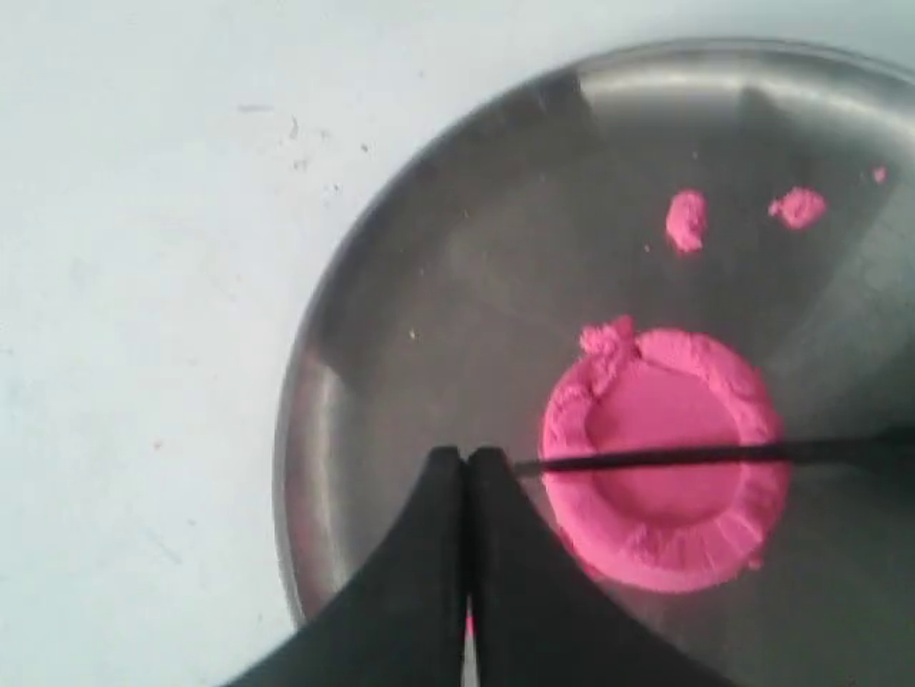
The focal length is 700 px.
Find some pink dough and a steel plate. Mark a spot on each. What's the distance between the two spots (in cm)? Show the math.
Pink dough: pixel (688, 215), depth ≈ 23.5 cm
Steel plate: pixel (519, 235), depth ≈ 24.8 cm
Gap in the image plane ≈ 5.5 cm
Depth gap = 24.8 − 23.5 = 1.3 cm
Straight-line distance = √(gap in the image plane² + depth gap²) = √(5.5² + 1.3²) = 5.7 cm
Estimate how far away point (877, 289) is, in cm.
21.5
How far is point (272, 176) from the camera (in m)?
0.29
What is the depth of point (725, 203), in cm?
23.5
